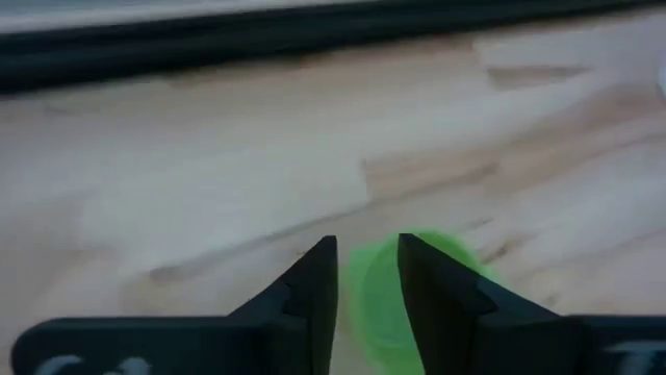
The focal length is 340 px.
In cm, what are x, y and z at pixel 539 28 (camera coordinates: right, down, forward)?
(15.7, -12.5, 25.7)

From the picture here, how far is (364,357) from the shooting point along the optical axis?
159mm

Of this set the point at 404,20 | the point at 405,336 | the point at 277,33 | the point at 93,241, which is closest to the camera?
the point at 93,241

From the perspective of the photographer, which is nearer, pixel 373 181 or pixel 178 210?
pixel 178 210

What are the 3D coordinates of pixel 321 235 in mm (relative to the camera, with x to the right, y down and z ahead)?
(-8, 23, 170)

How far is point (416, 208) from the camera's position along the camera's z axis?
189 millimetres

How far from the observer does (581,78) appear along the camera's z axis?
0.25 m

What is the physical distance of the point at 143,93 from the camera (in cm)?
16.6

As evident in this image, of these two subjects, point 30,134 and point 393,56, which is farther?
point 393,56

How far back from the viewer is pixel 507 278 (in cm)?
19.0

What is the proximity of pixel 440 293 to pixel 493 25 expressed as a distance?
0.24m

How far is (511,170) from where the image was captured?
0.703 feet

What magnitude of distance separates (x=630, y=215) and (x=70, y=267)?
323 mm

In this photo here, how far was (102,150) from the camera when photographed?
15.4cm

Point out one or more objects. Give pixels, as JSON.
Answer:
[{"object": "cup", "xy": [457, 258]}]

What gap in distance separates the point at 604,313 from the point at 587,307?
1.2 cm

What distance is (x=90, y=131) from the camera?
0.15 meters

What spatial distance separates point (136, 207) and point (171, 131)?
0.131ft
